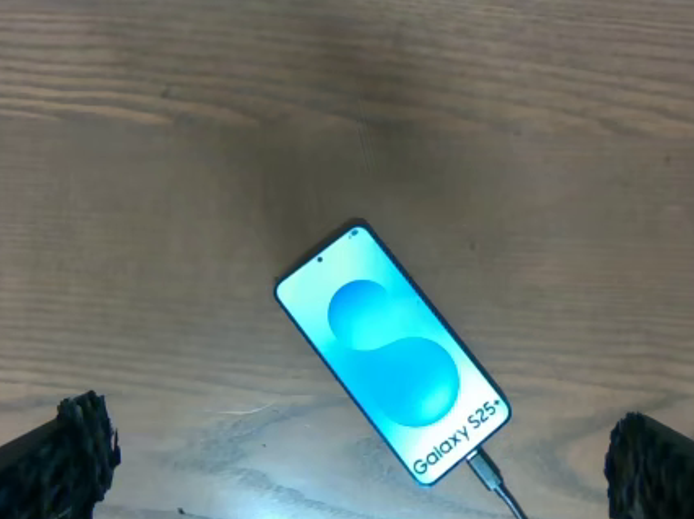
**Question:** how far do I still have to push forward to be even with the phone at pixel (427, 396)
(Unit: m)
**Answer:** 0.186

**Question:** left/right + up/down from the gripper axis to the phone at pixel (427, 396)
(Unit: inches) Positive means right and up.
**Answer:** (1.6, -5.9)

